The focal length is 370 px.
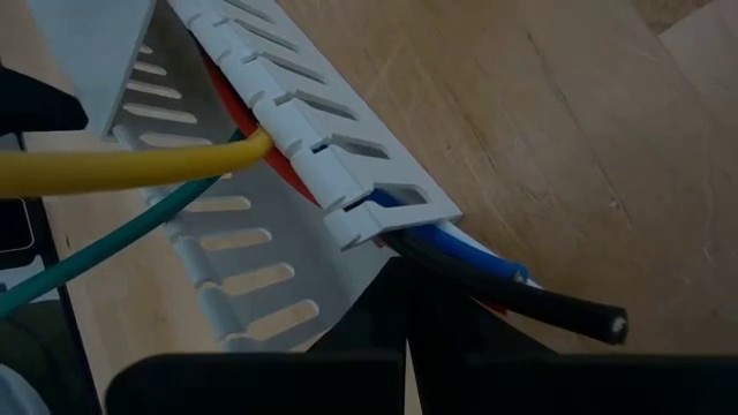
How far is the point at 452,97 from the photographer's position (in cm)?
10.8

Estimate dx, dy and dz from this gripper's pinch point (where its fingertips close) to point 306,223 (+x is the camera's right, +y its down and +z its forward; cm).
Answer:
(-3.3, -1.4, 2.2)

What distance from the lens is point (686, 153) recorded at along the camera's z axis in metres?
0.078

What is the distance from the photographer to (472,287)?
73 millimetres

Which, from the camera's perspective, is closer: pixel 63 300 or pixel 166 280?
pixel 166 280

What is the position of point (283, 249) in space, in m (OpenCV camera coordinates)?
(-0.028, 0.013, 0.120)

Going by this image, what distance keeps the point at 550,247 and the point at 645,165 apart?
0.089 ft

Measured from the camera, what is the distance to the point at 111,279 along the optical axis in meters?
0.243

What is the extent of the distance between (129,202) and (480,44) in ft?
0.697

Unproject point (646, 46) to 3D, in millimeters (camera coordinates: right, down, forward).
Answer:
(61, -36, 82)

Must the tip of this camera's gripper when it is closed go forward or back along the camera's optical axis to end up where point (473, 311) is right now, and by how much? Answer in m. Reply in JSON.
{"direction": "back", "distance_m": 0.039}

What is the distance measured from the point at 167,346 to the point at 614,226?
21.8 cm

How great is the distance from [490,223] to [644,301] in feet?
0.125

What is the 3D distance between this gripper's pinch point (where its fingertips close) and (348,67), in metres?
0.074

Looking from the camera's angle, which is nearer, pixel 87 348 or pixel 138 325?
pixel 138 325

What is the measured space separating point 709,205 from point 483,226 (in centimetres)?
4.7

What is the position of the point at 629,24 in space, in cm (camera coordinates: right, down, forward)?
(5.8, -4.2, 8.3)

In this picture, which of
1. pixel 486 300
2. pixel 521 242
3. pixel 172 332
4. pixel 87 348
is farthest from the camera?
pixel 87 348

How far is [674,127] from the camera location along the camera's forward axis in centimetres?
7.9

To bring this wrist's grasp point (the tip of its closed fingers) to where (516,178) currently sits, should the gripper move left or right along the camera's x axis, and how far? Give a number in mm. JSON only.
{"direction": "right", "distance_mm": 28}

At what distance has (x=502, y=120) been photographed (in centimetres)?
10.0

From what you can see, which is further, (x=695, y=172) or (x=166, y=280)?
(x=166, y=280)

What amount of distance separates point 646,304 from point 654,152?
34 millimetres

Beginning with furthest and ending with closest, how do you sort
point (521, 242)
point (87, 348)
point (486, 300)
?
point (87, 348) → point (521, 242) → point (486, 300)

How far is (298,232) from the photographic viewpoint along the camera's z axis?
5.01 inches

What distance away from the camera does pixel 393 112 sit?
0.120 meters

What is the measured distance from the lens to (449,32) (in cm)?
10.9
